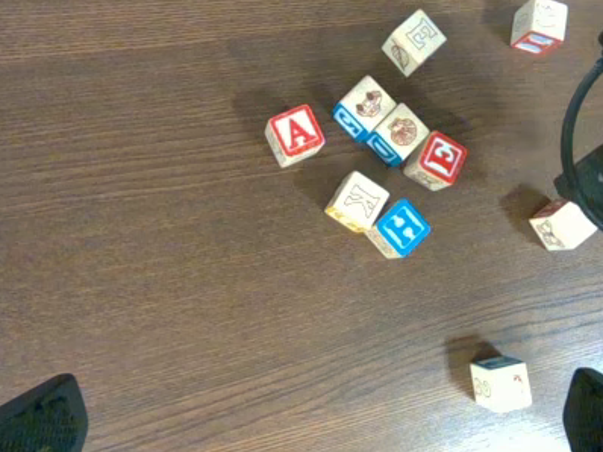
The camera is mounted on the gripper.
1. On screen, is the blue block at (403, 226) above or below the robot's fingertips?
Above.
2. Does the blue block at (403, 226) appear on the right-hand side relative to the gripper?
yes
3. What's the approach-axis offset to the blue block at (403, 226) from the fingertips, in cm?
Roughly 23.9 cm.
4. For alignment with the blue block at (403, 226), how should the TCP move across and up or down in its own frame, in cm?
Right by 5.3 cm / down by 8.1 cm.
